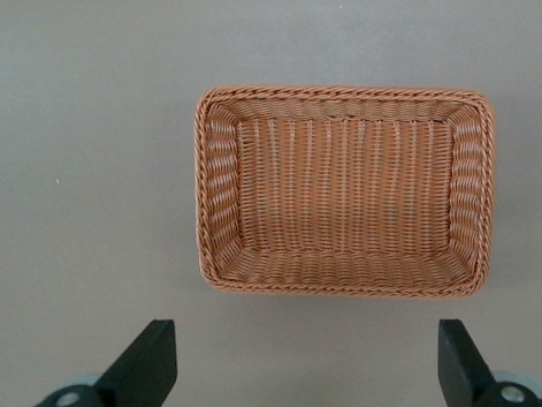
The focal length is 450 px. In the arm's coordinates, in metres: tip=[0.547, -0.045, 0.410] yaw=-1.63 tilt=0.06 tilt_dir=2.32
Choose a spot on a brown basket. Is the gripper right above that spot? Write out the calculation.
Brown basket: at (336, 189)
Where the gripper would land: (341, 166)
Gap right in the image ≈ -0.007 m
Gap up in the image ≈ -0.029 m
Image right, in the arm's axes = (cos(yaw), sin(yaw)) = (cos(-1.63), sin(-1.63)) = (-0.059, -0.998)
Image up, in the arm's axes = (-sin(yaw), cos(yaw)) = (0.998, -0.059)
Move = gap right * image right + gap up * image up = -0.007 * (-0.059, -0.998) + (-0.029) * (0.998, -0.059) = (-0.029, 0.009) m
Goal = tip + move = (0.547, -0.045) + (-0.029, 0.009) = (0.518, -0.036) m
Length of the move = sqrt((-0.029)^2 + 0.009^2) = 0.030 m
Lined up (within 0.02 m)? 0.030 >= 0.02, so no
